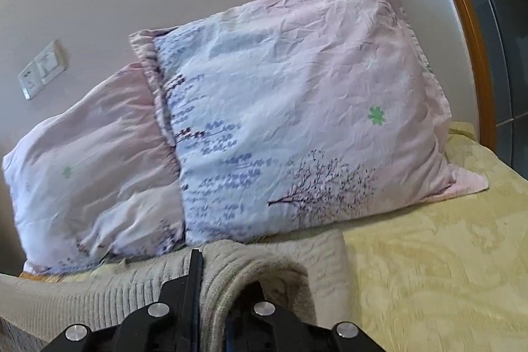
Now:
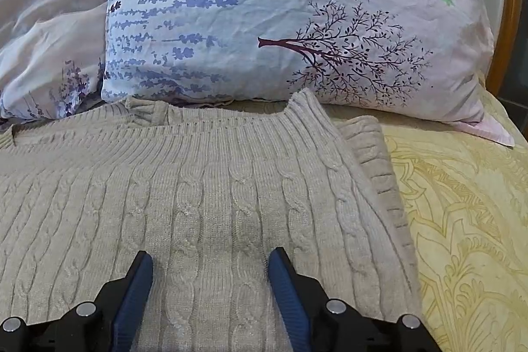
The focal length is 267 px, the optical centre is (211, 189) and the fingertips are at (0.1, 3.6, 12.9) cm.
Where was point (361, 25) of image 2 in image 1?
[322, 175]
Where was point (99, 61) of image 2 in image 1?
[181, 219]
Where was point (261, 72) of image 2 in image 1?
[273, 219]
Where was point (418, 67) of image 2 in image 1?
[367, 183]
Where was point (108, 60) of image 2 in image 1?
[187, 220]
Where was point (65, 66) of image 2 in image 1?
[160, 224]
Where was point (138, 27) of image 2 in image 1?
[202, 202]
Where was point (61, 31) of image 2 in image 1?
[154, 200]
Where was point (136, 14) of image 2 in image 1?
[199, 194]
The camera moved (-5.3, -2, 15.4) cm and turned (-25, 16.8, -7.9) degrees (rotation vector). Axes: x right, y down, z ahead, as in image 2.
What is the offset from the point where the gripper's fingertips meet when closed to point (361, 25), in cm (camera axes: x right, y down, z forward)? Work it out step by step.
Same point in image 1: (322, 175)
Lens distortion: too large to triangulate
Estimated depth ≈ 14.2 cm
Right of the camera ≈ 10.8 cm
Down from the camera ≈ -11.7 cm
From the fingertips = (right, down, depth) − fingertips = (10.8, -11.7, 14.2) − (0.1, 3.6, 12.9) = (10.7, -15.3, 1.3) cm
Would the fingertips close on that exact spot? no
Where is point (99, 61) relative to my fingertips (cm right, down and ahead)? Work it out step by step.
Same point in image 1: (181, 219)
Lens distortion: too large to triangulate
Estimated depth ≈ 23.4 cm
Right of the camera ≈ -11.4 cm
Down from the camera ≈ -13.1 cm
From the fingertips = (right, down, depth) − fingertips = (-11.4, -13.1, 23.4) − (0.1, 3.6, 12.9) = (-11.5, -16.7, 10.5) cm
Would the fingertips close on that exact spot? no
